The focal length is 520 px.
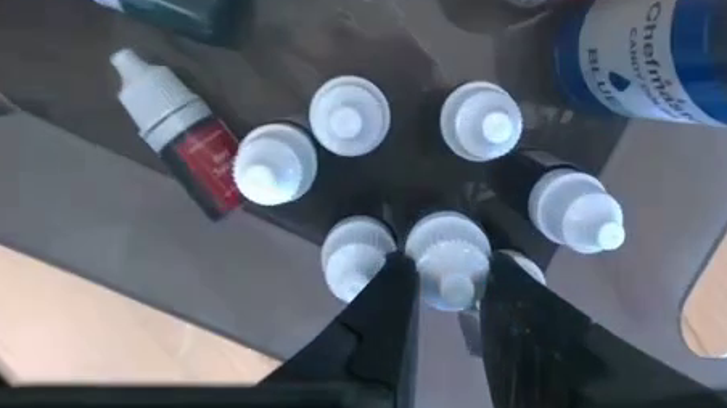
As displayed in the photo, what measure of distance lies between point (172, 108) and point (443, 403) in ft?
0.384

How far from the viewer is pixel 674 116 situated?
96mm

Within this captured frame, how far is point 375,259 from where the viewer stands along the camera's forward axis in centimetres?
12.1

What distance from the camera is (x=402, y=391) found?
0.225 feet

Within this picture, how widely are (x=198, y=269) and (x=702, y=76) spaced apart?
0.137m

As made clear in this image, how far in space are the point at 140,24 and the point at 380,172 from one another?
0.076 metres

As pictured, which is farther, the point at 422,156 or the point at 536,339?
the point at 422,156

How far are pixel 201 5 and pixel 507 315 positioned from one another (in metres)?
0.102

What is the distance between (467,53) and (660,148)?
64 mm

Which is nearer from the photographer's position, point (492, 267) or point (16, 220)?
point (492, 267)

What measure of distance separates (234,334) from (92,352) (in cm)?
4.4

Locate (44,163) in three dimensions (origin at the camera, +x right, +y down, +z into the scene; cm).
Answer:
(-9.0, -1.2, 15.4)

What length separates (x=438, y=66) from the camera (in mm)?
144

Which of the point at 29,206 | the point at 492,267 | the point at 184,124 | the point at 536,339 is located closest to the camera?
the point at 536,339

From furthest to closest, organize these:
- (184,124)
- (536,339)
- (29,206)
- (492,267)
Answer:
(29,206), (184,124), (492,267), (536,339)

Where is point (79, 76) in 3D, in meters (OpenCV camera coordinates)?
(-0.078, -0.035, 0.148)

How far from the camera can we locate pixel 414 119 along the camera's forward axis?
0.147 metres

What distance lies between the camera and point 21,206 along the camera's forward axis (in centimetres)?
15.8

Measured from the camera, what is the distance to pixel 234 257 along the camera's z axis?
0.159 metres

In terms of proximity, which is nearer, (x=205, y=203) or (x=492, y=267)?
(x=492, y=267)

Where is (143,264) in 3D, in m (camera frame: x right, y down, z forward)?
(-0.065, 0.018, 0.161)

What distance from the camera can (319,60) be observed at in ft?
0.473

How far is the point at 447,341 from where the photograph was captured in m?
0.158
